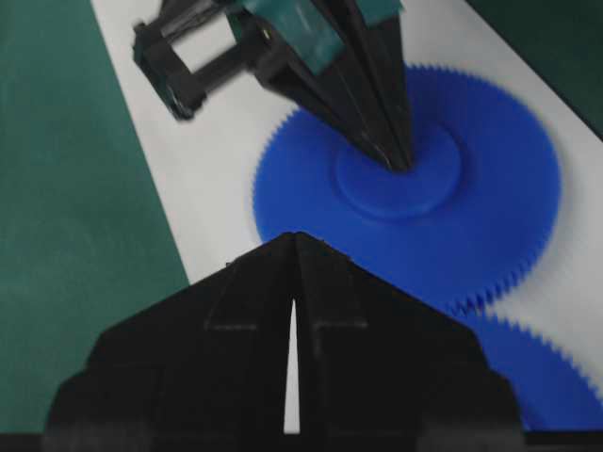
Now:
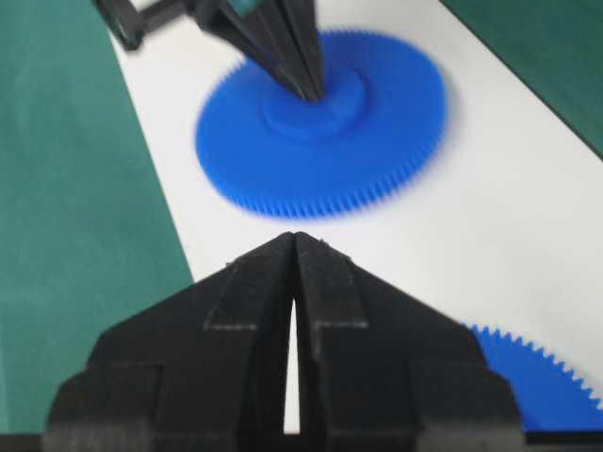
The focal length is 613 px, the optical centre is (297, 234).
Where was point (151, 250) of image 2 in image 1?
[140, 238]
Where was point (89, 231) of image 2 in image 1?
[76, 218]
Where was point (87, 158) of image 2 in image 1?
[72, 142]
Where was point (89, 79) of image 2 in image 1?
[73, 58]
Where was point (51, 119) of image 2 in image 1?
[33, 100]
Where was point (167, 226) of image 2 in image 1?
[156, 214]
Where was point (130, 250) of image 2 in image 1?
[119, 238]
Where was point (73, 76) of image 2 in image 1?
[55, 55]
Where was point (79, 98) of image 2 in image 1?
[62, 78]
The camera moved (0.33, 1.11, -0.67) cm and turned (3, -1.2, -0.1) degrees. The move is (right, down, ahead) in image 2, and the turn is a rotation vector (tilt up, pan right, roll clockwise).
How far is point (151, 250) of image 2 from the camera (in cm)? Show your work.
Match in image 1: (140, 238)
Lens distortion: small
Without the rotation = (140, 238) rotated by (-3, 1.2, 0.1) degrees = (153, 270)
Disparity in y = 270 - 250 = 20 px
Pixels from centre = 270 - 234 = 36 px
Depth = (focal length × move down - pixels from centre × move ahead) / disparity = (613 × 1.11 - 36 × (-0.67)) / 20 = (680.43 - (-24.12)) / 20 = 704.55 / 20 = 35.2 cm
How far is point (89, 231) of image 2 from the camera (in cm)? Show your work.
Match in image 1: (76, 218)
Lens distortion: small
Without the rotation = (76, 218) rotated by (-3, 1.2, 0.1) degrees = (90, 250)
Disparity in y = 250 - 231 = 19 px
Pixels from centre = 250 - 234 = 16 px
Depth = (focal length × move down - pixels from centre × move ahead) / disparity = (613 × 1.11 - 16 × (-0.67)) / 19 = (680.43 - (-10.72)) / 19 = 691.15 / 19 = 36.4 cm
